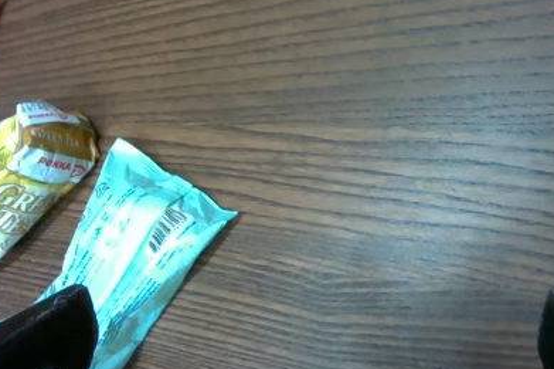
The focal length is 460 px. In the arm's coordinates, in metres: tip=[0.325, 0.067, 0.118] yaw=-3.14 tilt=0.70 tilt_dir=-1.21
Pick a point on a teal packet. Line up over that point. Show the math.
Teal packet: at (150, 222)
Spot straight below the gripper: (391, 274)
Error right in the image ≈ -0.119 m
Error up in the image ≈ 0.023 m
Image right, in the arm's axes = (cos(yaw), sin(yaw)) = (cos(-3.14), sin(-3.14)) = (-1.000, -0.002)
Image up, in the arm's axes = (-sin(yaw), cos(yaw)) = (0.002, -1.000)
Move = error right × image right + error up × image up = -0.119 × (-1.000, -0.002) + 0.023 × (0.002, -1.000) = (0.119, -0.023) m
New position = tip + move = (0.325, 0.067) + (0.119, -0.023) = (0.444, 0.044) m
Distance to move = √(0.119² + (-0.023)²) = 0.121 m
Already lined up (within 0.02 m)? 0.121 ≥ 0.02, so no
